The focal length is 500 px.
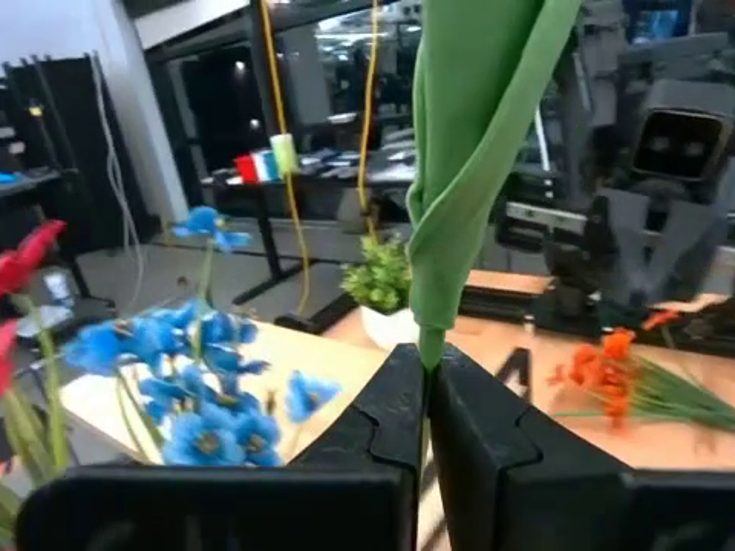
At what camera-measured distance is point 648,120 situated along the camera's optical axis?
11.61 inches

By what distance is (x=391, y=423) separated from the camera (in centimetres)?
6.8

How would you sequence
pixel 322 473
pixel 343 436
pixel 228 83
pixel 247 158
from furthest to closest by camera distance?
1. pixel 228 83
2. pixel 247 158
3. pixel 343 436
4. pixel 322 473

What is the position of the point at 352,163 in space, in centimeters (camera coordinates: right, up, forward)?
(-7.7, 58.6, 259.4)

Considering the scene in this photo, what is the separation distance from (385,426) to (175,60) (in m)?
4.72

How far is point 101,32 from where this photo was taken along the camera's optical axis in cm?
398.0

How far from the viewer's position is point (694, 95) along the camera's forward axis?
29.5 cm

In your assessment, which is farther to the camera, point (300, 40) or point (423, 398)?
point (300, 40)

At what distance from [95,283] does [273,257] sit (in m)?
1.51

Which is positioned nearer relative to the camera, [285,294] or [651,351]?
[651,351]

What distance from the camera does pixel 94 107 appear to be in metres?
3.82

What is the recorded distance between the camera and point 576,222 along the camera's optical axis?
0.31 meters

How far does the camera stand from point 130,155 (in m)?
4.26

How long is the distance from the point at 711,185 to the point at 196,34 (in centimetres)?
443.8

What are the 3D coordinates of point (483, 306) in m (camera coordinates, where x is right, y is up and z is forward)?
(0.189, -0.052, 0.815)

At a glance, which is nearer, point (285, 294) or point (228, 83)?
point (285, 294)

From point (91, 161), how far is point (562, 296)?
4.06 metres

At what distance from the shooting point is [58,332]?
2.89 m

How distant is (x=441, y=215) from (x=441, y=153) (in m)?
0.01

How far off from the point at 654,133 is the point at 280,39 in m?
3.97

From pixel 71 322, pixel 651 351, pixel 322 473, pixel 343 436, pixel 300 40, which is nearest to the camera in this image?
pixel 322 473

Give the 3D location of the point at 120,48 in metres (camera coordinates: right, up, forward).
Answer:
(-2.027, 1.861, 4.026)

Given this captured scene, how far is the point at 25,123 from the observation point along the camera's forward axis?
2798 mm
